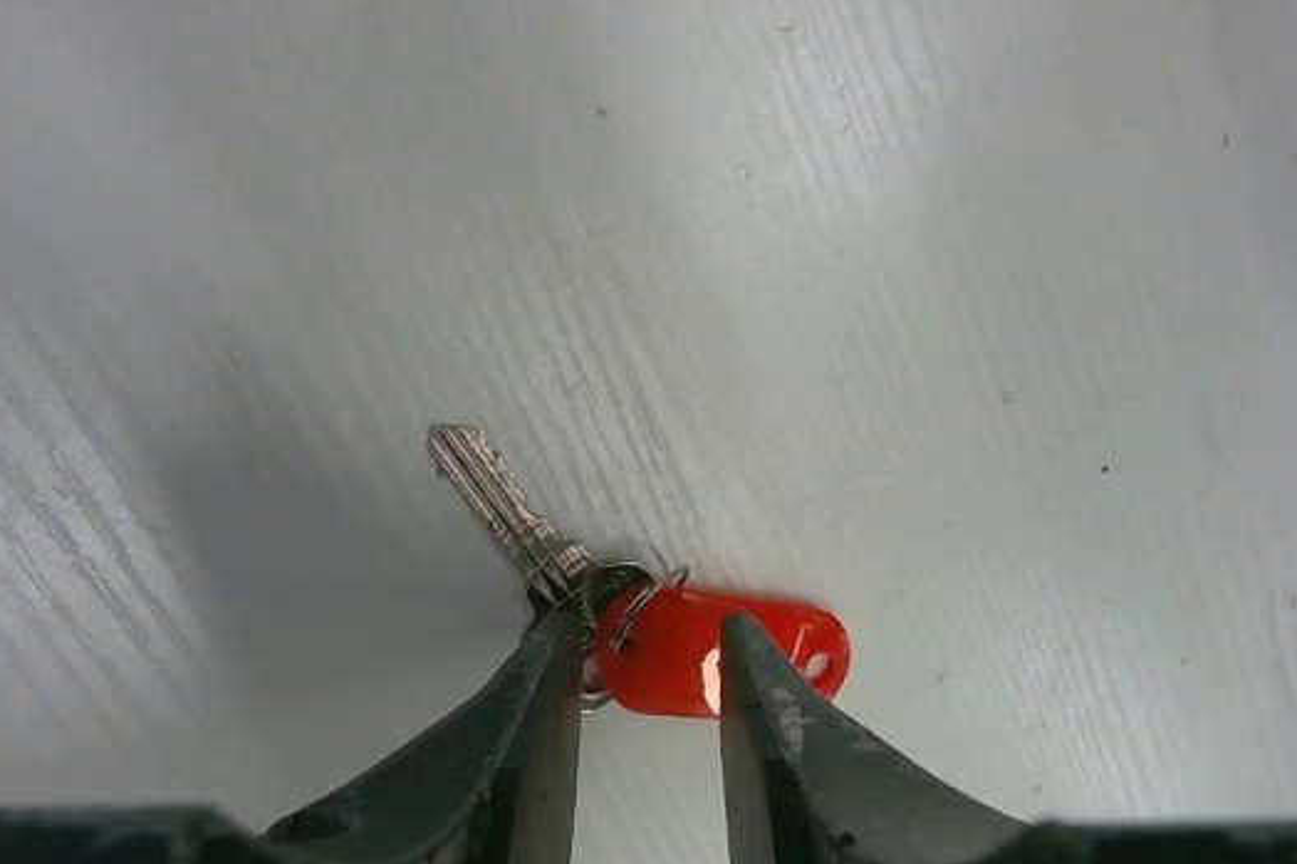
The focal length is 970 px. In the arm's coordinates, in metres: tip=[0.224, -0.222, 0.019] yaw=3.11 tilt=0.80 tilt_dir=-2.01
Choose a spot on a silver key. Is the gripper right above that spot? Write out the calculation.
Silver key: at (550, 560)
Going straight down, the gripper lands at: (633, 623)
Error right in the picture ≈ -0.012 m
Error up in the picture ≈ 0.011 m
Picture right, in the arm's axes = (cos(yaw), sin(yaw)) = (cos(3.11), sin(3.11)) = (-1.000, 0.032)
Picture up, in the arm's axes = (-sin(yaw), cos(yaw)) = (-0.032, -1.000)
Move = error right × picture right + error up × picture up = -0.012 × (-1.000, 0.032) + 0.011 × (-0.032, -1.000) = (0.012, -0.011) m
Goal = tip + move = (0.224, -0.222) + (0.012, -0.011) = (0.236, -0.233) m
Length of the move = √(0.012² + (-0.011)²) = 0.016 m
Lined up (within 0.02 m)? 0.016 < 0.02, so yes
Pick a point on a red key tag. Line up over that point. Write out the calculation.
Red key tag: at (659, 647)
Going straight down, the gripper lands at: (633, 623)
Error right in the picture ≈ 0.004 m
Error up in the picture ≈ -0.004 m
Picture right, in the arm's axes = (cos(yaw), sin(yaw)) = (cos(3.11), sin(3.11)) = (-1.000, 0.032)
Picture up, in the arm's axes = (-sin(yaw), cos(yaw)) = (-0.032, -1.000)
Move = error right × picture right + error up × picture up = 0.004 × (-1.000, 0.032) + (-0.004) × (-0.032, -1.000) = (-0.004, 0.004) m
Goal = tip + move = (0.224, -0.222) + (-0.004, 0.004) = (0.220, -0.218) m
Length of the move = √((-0.004)² + 0.004²) = 0.006 m
Already lined up (within 0.02 m)? 0.006 < 0.02, so yes
